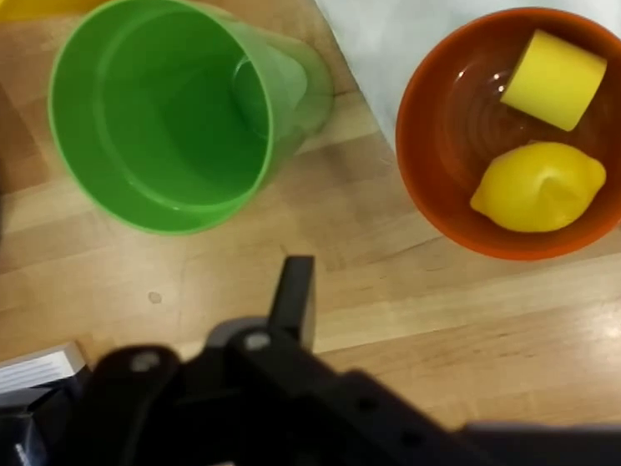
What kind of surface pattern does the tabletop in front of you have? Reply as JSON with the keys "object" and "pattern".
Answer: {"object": "tabletop", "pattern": "wood grain"}
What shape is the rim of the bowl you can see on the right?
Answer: The bowl's rim is round.
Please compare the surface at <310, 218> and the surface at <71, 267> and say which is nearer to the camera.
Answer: The surface at <310, 218>
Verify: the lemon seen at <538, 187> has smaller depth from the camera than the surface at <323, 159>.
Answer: Yes
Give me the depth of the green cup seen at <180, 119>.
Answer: 12.3 in
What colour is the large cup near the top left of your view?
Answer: The cup is green.
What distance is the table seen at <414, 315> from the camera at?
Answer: 15.2 in
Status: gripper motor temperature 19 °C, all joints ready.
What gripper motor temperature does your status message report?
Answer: 19 °C
